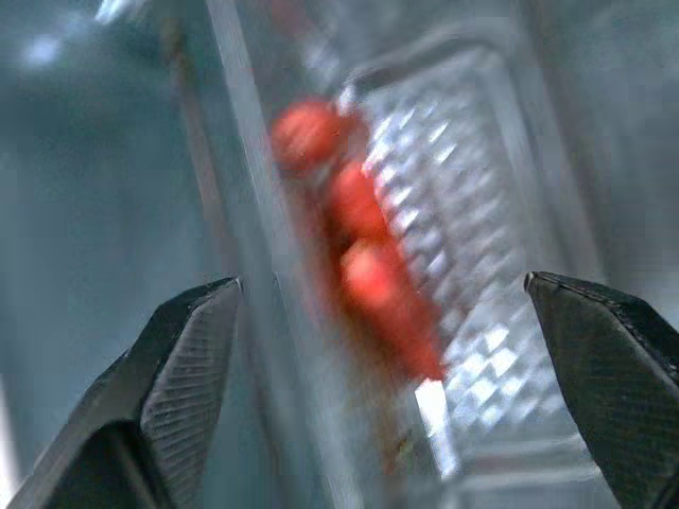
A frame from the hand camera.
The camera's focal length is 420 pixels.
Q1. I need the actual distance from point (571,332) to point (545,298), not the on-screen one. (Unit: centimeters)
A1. Straight line: 1.2 centimeters.

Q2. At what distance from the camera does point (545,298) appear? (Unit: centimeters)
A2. 9.4 centimeters, roughly.

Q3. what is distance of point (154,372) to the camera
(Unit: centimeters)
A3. The camera is 6.1 centimeters from point (154,372).

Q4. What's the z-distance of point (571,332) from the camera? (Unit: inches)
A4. Depth: 3.3 inches.

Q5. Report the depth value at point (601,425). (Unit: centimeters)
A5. Estimated at 7.4 centimeters.

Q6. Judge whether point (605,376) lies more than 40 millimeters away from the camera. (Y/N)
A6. Y

